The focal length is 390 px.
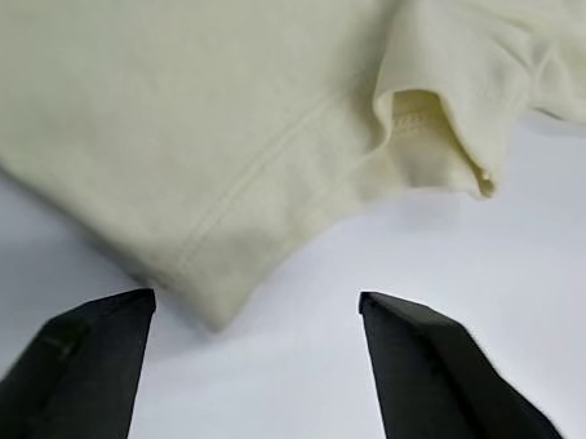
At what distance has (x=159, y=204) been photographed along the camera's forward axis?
0.100 m

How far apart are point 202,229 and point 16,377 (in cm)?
5.7

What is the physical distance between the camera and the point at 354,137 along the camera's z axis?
0.126m

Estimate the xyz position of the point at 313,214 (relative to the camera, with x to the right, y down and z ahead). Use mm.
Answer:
(6, -1, 118)

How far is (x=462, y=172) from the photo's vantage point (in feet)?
0.443

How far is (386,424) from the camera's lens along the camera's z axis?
8.5 centimetres

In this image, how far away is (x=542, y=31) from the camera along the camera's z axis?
0.557ft

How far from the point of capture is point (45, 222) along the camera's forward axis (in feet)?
0.319

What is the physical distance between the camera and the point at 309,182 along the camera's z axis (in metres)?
0.119

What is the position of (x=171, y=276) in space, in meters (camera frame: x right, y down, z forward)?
(-0.032, 0.015, 0.100)

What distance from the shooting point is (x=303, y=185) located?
0.388 feet

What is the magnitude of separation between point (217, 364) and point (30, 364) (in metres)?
0.061

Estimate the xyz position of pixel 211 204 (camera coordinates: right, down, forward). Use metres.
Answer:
(-0.022, -0.004, 0.105)

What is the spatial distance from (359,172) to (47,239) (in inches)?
3.58

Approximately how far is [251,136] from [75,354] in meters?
0.074

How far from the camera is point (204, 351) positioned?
4.25 inches

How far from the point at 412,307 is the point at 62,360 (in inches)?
2.59
